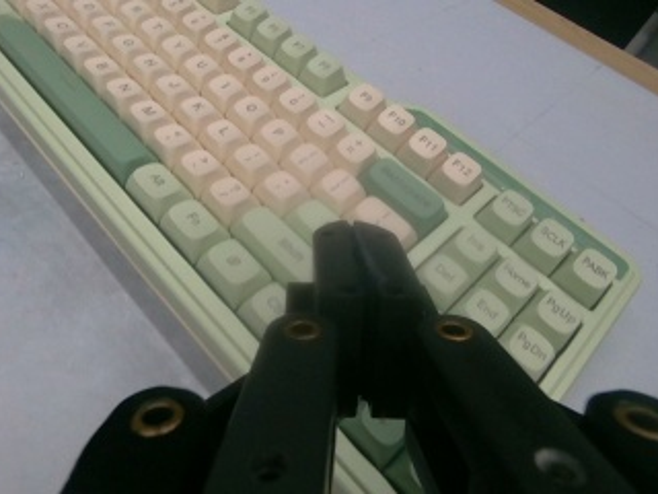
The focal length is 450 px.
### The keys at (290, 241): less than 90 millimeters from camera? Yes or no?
no

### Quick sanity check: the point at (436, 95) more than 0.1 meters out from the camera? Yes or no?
yes

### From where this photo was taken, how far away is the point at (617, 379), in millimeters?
Looking through the camera, the point at (617, 379) is about 196 millimeters away.

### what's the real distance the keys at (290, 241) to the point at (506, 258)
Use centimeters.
The straight-line distance between the keys at (290, 241) and the point at (506, 258) is 8.4 centimeters.

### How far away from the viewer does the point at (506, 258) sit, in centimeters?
Seen from the camera, the point at (506, 258) lies at a depth of 17.7 centimeters.

